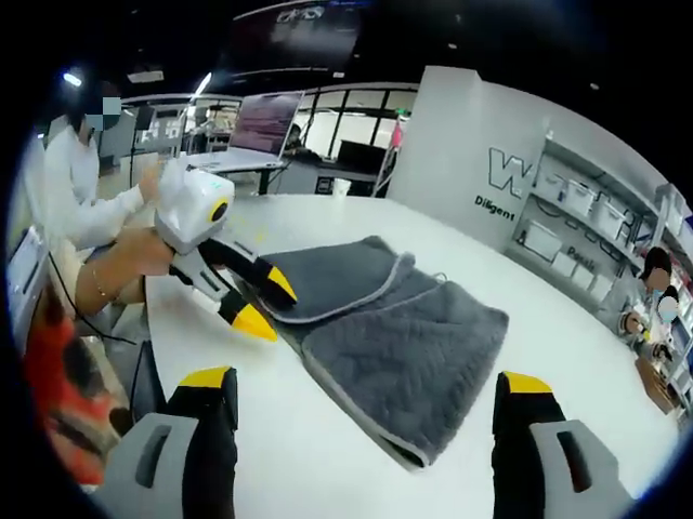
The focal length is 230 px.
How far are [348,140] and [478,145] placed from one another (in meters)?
2.674

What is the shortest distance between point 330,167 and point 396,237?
2.166m

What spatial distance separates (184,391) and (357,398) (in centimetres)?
16.5

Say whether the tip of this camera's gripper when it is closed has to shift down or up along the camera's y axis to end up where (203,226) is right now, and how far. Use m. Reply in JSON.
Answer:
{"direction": "up", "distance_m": 0.095}

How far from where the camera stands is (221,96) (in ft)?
11.855

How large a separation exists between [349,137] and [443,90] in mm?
2280

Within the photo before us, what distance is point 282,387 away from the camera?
19.1cm

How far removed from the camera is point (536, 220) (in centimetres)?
195.8

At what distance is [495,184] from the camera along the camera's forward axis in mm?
2194

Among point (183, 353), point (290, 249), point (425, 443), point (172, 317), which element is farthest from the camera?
point (290, 249)

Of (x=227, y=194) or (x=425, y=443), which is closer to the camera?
(x=425, y=443)

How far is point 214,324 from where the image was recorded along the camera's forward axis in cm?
22.7

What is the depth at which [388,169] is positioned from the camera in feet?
8.960

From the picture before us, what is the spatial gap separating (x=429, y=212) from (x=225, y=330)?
112.46 inches

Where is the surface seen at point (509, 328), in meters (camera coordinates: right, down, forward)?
(0.306, 0.118, 0.384)

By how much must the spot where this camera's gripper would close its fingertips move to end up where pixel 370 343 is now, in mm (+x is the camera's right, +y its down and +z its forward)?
(3, 31, 134)

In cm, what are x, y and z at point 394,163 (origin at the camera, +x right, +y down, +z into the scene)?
(45.6, -135.4, 268.2)

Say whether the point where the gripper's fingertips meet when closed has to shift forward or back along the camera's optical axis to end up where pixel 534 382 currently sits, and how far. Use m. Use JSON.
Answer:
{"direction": "back", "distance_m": 0.052}

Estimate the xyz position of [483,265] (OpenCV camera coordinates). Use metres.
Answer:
(0.419, -0.015, 0.694)

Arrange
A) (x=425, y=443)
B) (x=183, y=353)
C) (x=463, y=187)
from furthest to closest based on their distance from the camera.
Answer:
1. (x=463, y=187)
2. (x=183, y=353)
3. (x=425, y=443)

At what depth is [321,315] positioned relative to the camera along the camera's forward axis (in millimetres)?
287

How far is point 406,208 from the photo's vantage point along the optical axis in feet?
3.909

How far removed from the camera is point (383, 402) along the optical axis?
196mm

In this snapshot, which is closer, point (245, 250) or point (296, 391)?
point (296, 391)

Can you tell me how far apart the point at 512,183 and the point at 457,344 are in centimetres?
261.9

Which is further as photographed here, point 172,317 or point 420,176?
point 420,176

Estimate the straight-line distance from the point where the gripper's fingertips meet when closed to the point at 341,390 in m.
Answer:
0.098
